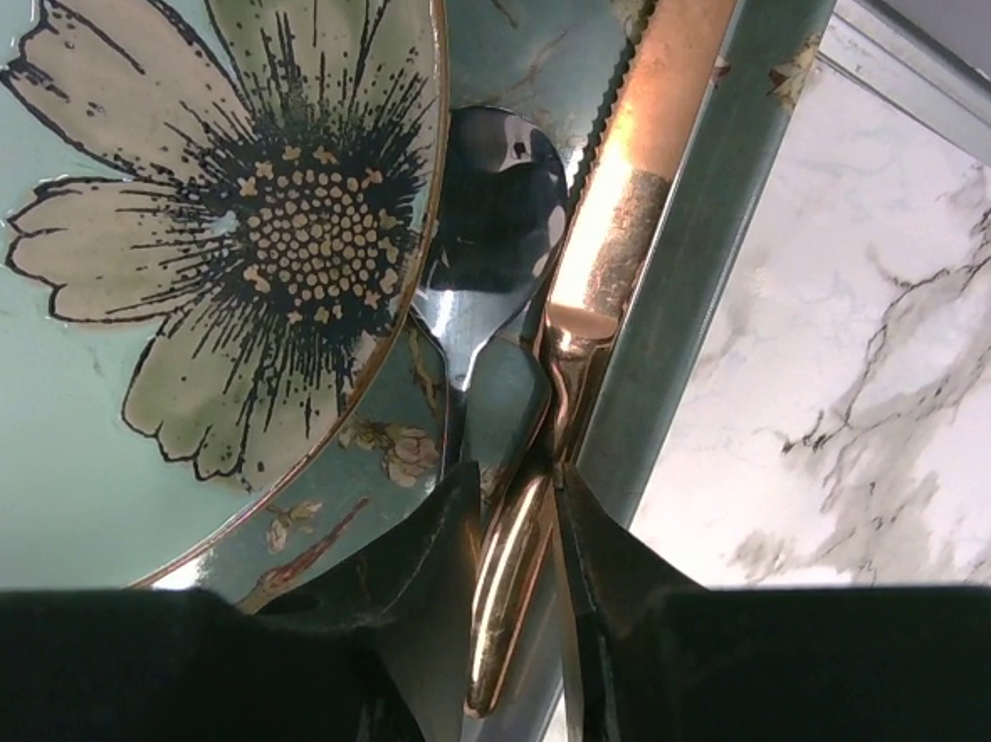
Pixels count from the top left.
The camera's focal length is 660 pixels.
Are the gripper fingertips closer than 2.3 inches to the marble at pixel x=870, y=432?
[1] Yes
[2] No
2
